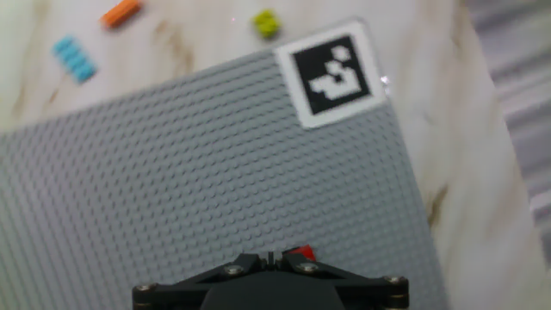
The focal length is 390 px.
Operator: Would a small pan to the right move the light blue brick at (x=73, y=58) closer to the edge of the picture?
Robot: Yes
Operator: To move the view from the orange brick at (x=120, y=13) over to the yellow-green brick at (x=268, y=24), should the frame pan right or left?
Robot: Right
Operator: A list of the two items meant to run from right to left was accidentally written left to right. Which item heads that mistaken list, the orange brick at (x=120, y=13) or the yellow-green brick at (x=268, y=24)?
Robot: The orange brick
